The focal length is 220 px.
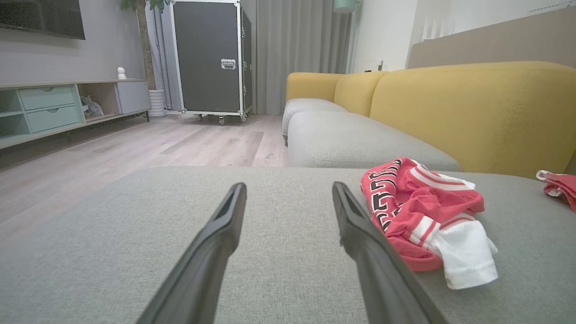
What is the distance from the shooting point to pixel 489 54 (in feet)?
3.428

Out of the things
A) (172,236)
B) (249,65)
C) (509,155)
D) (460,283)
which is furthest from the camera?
(249,65)

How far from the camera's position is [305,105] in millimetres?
1963

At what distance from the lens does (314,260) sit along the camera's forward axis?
0.806 feet

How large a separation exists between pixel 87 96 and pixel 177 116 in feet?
3.390

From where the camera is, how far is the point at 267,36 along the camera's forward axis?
332.6 cm

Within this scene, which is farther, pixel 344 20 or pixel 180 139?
pixel 344 20

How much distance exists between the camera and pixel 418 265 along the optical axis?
0.215m

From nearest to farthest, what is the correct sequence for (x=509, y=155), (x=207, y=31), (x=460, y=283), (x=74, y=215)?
1. (x=460, y=283)
2. (x=74, y=215)
3. (x=509, y=155)
4. (x=207, y=31)

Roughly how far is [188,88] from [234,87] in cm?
52.2

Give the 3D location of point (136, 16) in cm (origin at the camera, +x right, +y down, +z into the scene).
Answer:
(-199.6, -204.3, 276.7)

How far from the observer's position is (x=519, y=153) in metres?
0.665

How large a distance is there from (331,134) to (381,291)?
2.925ft

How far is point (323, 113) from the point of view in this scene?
4.738 ft

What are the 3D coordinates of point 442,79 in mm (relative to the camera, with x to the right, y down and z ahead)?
(678, -411, 952)

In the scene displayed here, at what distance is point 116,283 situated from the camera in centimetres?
21.0

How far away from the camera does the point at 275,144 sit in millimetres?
2042

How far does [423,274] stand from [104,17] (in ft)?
11.431

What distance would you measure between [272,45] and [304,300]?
380.1 centimetres

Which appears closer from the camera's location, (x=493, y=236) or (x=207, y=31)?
(x=493, y=236)

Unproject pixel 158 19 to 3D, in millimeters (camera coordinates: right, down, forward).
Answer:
(-1879, -2210, 3073)

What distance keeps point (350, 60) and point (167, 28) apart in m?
2.740

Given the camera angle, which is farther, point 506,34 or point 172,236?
point 506,34
